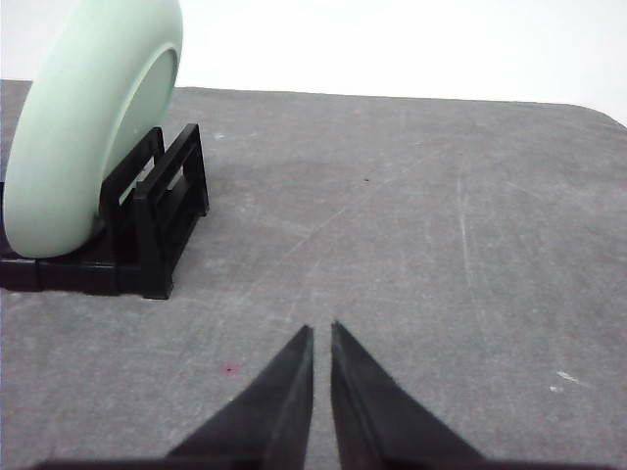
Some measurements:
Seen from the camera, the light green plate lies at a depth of 218 mm.
